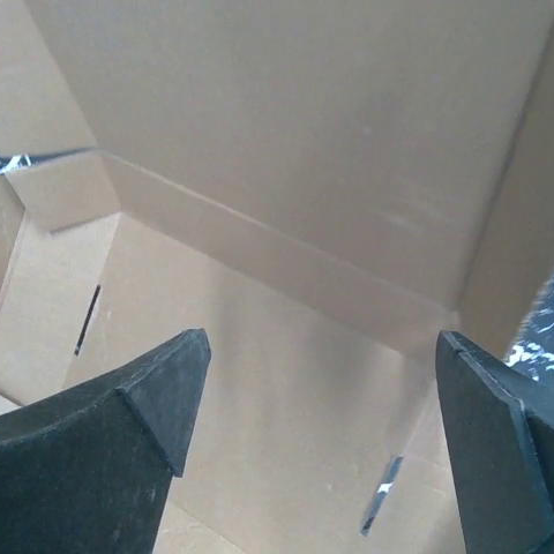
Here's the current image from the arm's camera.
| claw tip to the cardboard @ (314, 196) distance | 10.8 cm. |
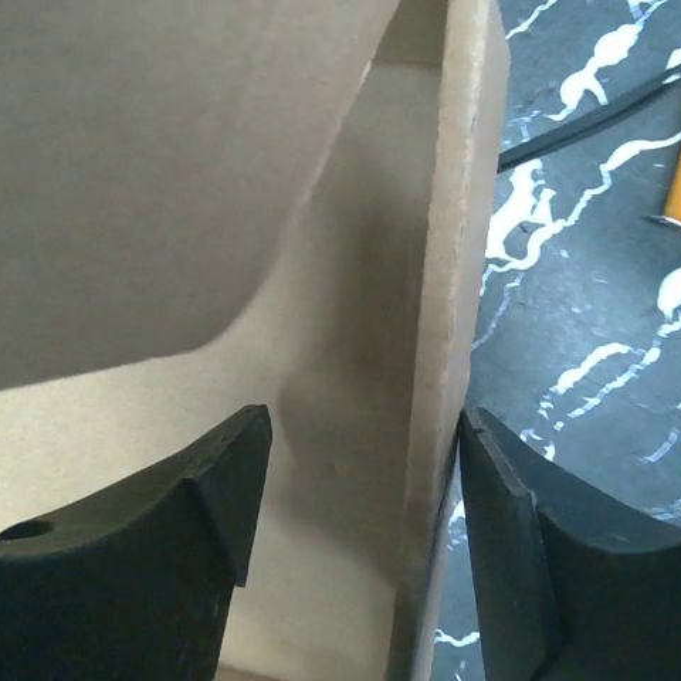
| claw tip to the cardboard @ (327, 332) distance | 3.0 cm. |
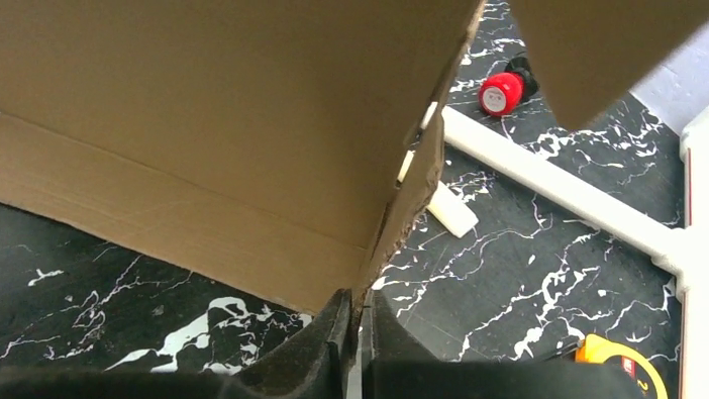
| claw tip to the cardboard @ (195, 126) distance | 13.8 cm. |
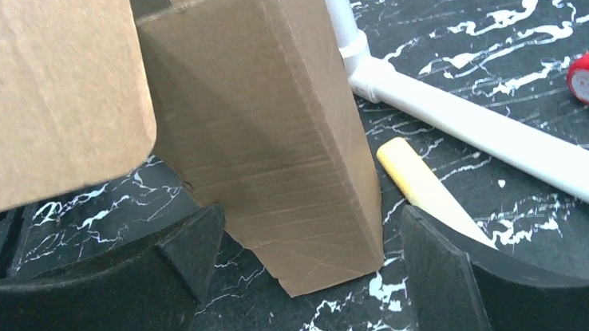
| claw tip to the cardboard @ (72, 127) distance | 9.3 cm. |
